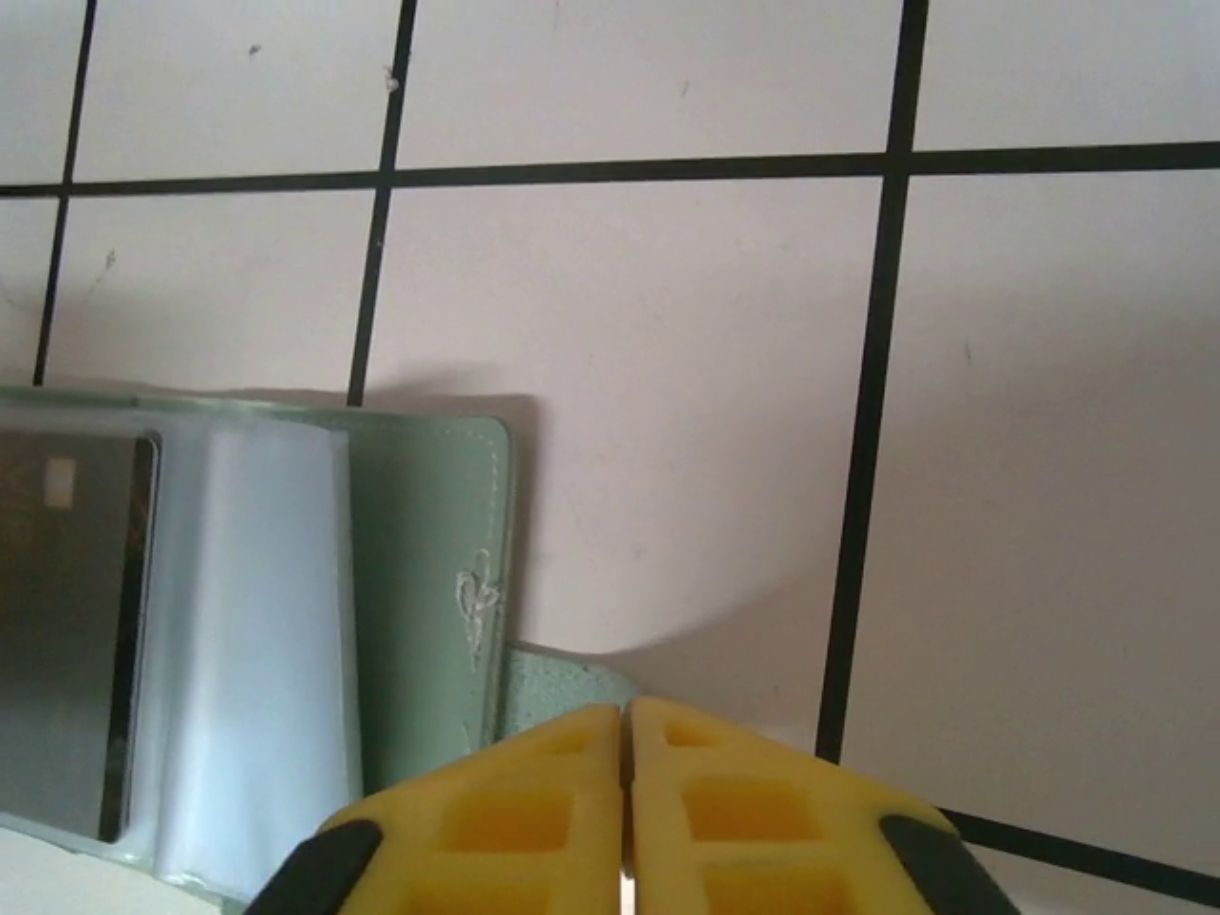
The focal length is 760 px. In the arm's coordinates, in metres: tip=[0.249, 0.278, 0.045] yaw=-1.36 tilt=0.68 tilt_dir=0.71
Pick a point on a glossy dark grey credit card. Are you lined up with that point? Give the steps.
Glossy dark grey credit card: at (79, 494)
Going straight down, the gripper lands at: (699, 695)
Offset right in the picture ≈ -0.137 m
Offset up in the picture ≈ 0.039 m
Picture right, in the arm's axes = (cos(yaw), sin(yaw)) = (cos(-1.36), sin(-1.36)) = (0.209, -0.978)
Picture up, in the arm's axes = (-sin(yaw), cos(yaw)) = (0.978, 0.209)
Move = offset right × picture right + offset up × picture up = -0.137 × (0.209, -0.978) + 0.039 × (0.978, 0.209) = (0.010, 0.142) m
Goal = tip + move = (0.249, 0.278) + (0.010, 0.142) = (0.259, 0.420) m
Length of the move = √(0.010² + 0.142²) = 0.142 m
Lined up (within 0.02 m)? 0.142 ≥ 0.02, so no
